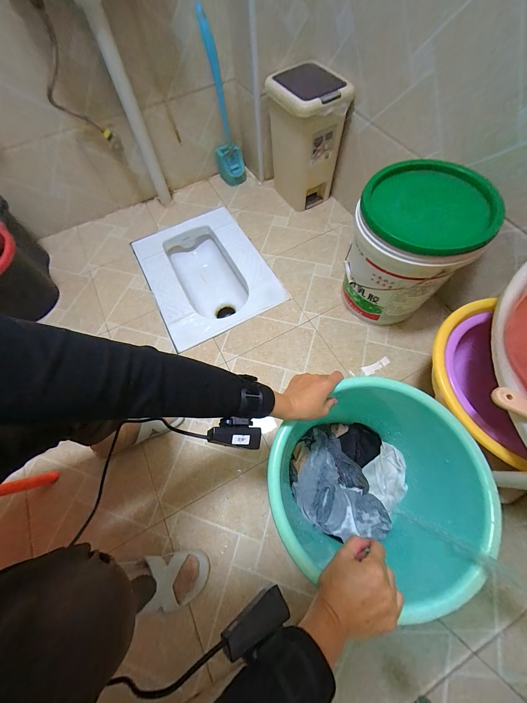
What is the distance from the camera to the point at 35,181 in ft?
2.916

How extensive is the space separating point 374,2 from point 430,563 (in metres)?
1.144

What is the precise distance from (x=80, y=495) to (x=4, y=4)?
3.885 feet

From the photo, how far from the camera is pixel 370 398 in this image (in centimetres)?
47.3

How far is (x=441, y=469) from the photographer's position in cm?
43.5

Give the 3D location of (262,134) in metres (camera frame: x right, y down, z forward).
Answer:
(-0.005, -0.852, 0.988)

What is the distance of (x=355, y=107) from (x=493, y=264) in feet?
2.034

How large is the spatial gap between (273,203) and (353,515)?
109.8cm

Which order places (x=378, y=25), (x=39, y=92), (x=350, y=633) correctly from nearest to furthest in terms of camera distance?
(x=350, y=633), (x=378, y=25), (x=39, y=92)

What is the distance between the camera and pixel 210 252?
108.9 centimetres

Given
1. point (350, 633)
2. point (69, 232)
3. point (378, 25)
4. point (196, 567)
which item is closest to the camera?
point (350, 633)

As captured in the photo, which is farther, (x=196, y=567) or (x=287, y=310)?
(x=287, y=310)

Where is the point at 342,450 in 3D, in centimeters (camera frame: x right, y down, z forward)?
(18.7, 23.3, 59.2)

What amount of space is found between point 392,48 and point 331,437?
3.179 ft

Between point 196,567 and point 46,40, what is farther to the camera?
point 46,40

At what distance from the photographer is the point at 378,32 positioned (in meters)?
0.619

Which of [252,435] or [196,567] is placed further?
[196,567]

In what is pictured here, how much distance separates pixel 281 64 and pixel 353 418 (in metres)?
1.229

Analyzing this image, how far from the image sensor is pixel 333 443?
59.6 cm

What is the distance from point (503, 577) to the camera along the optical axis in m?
0.349

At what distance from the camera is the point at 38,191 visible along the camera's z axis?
0.923 m

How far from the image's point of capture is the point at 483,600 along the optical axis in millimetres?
337

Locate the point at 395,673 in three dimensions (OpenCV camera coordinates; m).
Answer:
(0.167, 0.408, 0.318)
